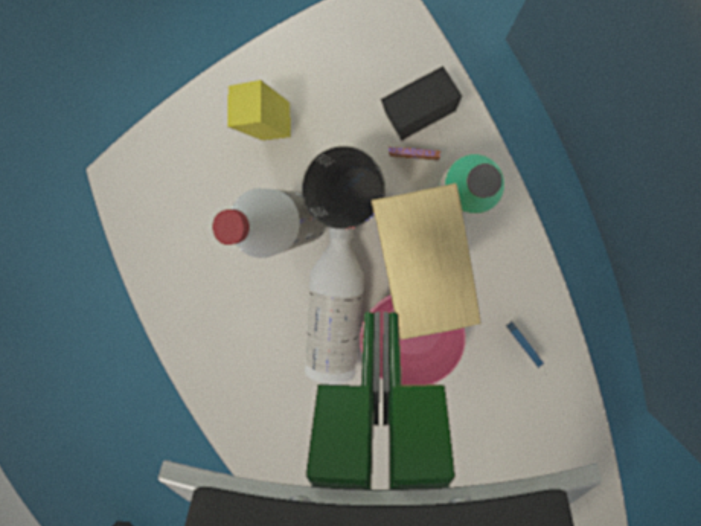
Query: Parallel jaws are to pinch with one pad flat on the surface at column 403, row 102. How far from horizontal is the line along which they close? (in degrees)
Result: 90
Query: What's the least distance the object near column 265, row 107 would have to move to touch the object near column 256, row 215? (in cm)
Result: 8
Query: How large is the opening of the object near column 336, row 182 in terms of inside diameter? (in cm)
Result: 9
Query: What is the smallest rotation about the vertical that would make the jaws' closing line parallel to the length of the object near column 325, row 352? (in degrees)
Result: 85
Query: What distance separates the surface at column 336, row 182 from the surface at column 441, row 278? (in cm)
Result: 28
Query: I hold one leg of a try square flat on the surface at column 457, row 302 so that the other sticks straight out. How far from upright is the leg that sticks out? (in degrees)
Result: 0
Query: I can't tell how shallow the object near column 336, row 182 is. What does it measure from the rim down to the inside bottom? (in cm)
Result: 11
